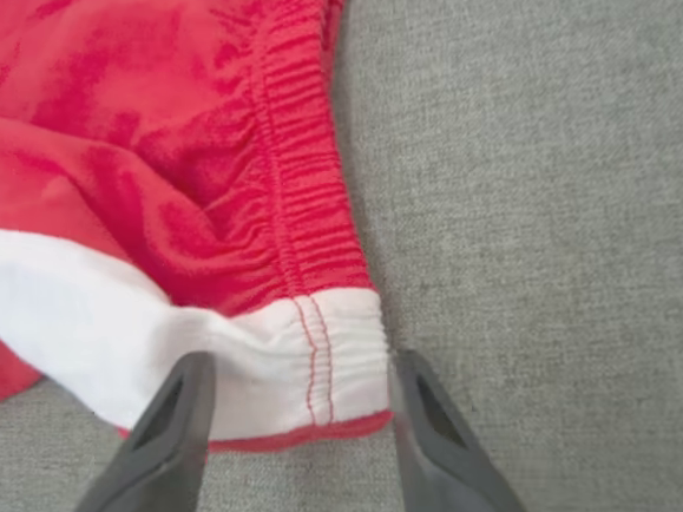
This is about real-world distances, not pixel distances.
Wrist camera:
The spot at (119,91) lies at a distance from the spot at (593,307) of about thirteen centimetres.
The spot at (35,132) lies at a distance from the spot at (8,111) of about four centimetres.
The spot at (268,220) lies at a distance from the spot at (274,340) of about three centimetres.
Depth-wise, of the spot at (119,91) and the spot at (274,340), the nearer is the spot at (274,340).
